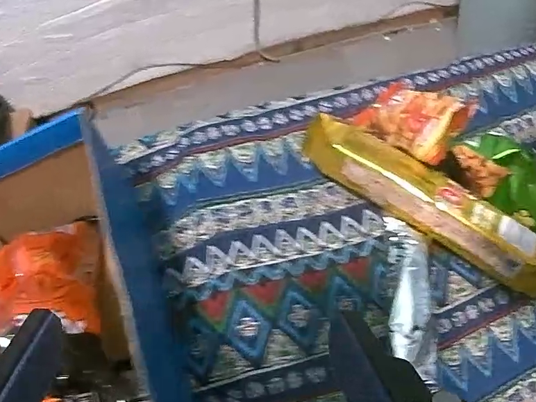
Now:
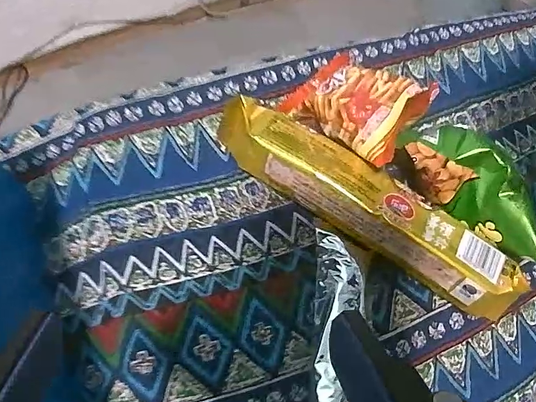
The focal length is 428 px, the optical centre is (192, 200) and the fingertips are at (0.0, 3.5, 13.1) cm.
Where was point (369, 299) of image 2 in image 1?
[429, 278]
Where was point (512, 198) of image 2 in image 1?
out of view
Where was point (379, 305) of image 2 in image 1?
[437, 284]
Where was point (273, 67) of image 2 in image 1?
[342, 94]
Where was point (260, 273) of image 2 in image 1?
[340, 257]
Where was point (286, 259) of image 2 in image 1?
[361, 246]
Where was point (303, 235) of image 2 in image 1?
[373, 227]
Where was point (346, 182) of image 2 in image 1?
[408, 178]
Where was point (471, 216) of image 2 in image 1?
[508, 206]
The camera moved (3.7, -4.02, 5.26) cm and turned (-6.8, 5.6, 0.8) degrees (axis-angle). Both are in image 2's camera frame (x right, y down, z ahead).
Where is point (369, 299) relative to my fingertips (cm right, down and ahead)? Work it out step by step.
Same point in image 1: (429, 278)
Lens distortion: significant, but it mostly cancels in the depth
Corrected for the turn = (429, 278) rotated by (6.8, -5.6, -0.8) degrees = (375, 221)
Disparity in y = 221 − 299 = -78 px
Pixels from centre = 221 − 200 = 21 px
Depth = (focal length × move down − pixels from centre × move ahead) ÷ disparity = (428 × (-4.02) − 21 × 5.26) ÷ (-78) = (-1720.56 − 110.46) ÷ (-78) = -1831.02 ÷ (-78) = 23.5 cm
Right of the camera ≈ 10.5 cm
Down from the camera ≈ 5.9 cm
Offset = (right, down, depth) − fingertips = (10.5, 5.9, 23.5) − (0.0, 3.5, 13.1) = (10.5, 2.4, 10.4) cm
Would the fingertips close on that exact spot? no
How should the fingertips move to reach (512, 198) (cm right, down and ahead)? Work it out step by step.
Same point in image 1: out of view, so can't triangulate
Depth by eye ≈ 20.4 cm
Right of the camera ≈ 19.2 cm
Down from the camera ≈ -0.1 cm
Offset = (right, down, depth) − fingertips = (19.2, -0.1, 20.4) − (0.0, 3.5, 13.1) = (19.2, -3.6, 7.3) cm
Would the fingertips close on that exact spot? no
